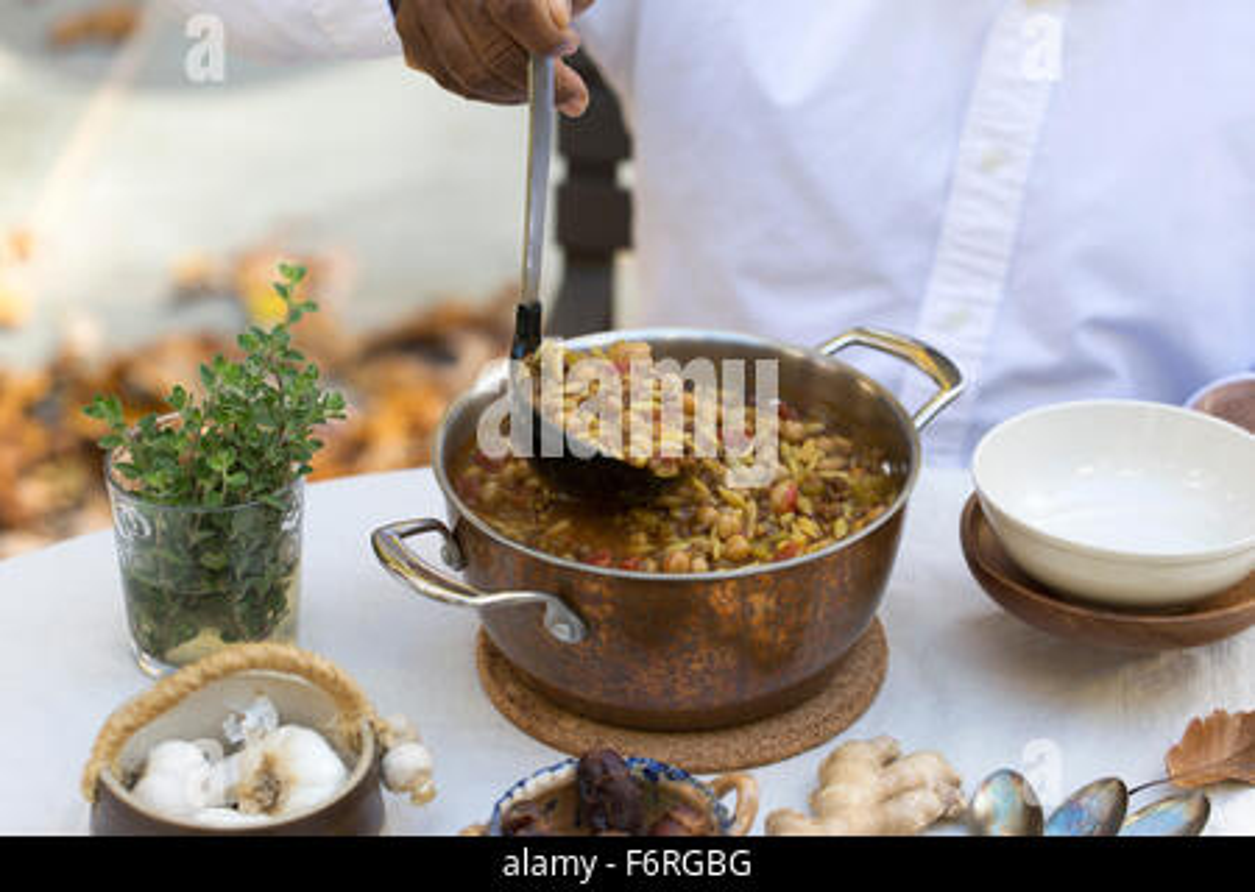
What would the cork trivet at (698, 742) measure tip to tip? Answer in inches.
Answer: 7.2 inches.
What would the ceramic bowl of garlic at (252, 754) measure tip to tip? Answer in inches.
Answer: 6.0 inches.
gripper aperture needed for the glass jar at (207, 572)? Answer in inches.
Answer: 3.5 inches.
